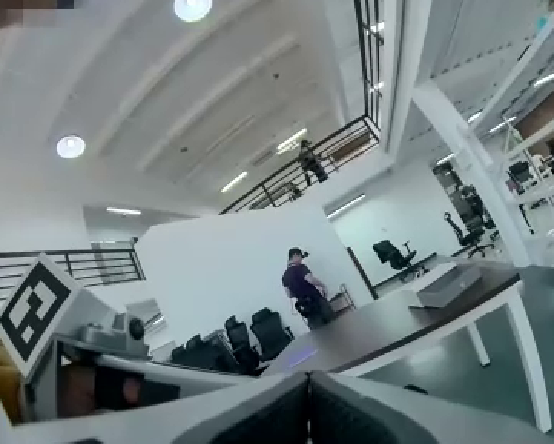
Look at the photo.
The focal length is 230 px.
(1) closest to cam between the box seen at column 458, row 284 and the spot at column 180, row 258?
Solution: Closer: the box seen at column 458, row 284
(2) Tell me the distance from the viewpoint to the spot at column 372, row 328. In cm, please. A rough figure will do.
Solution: Approximately 90 centimeters.
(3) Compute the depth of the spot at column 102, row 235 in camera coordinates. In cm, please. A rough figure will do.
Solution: Roughly 655 centimeters from the viewpoint.
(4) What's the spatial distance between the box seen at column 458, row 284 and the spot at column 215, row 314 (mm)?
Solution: 4120 millimeters or so.
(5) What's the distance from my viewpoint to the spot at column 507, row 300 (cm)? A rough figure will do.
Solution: 51 centimeters from the camera.
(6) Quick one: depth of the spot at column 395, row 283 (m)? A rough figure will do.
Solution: Maybe 5.06 meters.
